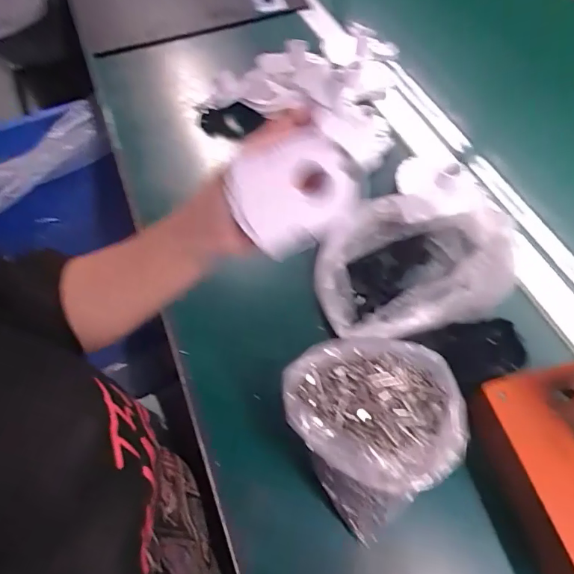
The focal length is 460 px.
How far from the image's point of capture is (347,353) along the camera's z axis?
13.03 inches

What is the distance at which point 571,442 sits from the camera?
330mm

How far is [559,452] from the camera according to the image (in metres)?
0.33

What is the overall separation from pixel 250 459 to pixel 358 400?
13.2 centimetres

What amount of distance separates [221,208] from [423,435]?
206 millimetres

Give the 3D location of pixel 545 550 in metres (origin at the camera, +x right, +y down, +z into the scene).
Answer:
(0.197, 0.201, 0.352)

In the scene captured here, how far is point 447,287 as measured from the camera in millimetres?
418

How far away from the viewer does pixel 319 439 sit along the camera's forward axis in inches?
11.97

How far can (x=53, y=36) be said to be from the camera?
1029mm

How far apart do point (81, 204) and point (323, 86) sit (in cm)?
57.4

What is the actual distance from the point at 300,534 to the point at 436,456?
146 mm

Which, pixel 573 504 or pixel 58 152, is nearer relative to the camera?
pixel 573 504

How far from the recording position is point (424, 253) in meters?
0.49

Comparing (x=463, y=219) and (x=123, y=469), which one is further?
(x=463, y=219)

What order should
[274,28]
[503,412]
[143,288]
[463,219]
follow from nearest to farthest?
[503,412] → [143,288] → [463,219] → [274,28]

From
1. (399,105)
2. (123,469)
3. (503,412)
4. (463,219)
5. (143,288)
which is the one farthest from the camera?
(399,105)

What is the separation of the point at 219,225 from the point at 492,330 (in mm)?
269

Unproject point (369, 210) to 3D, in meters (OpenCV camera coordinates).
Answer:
(0.086, -0.080, 0.481)

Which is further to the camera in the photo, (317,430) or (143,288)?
(143,288)

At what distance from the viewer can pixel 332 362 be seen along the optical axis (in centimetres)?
33.3

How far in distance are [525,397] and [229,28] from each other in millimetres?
742

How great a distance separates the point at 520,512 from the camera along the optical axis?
1.211 feet

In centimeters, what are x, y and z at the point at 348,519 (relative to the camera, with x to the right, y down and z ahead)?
(4.6, 17.4, 34.5)
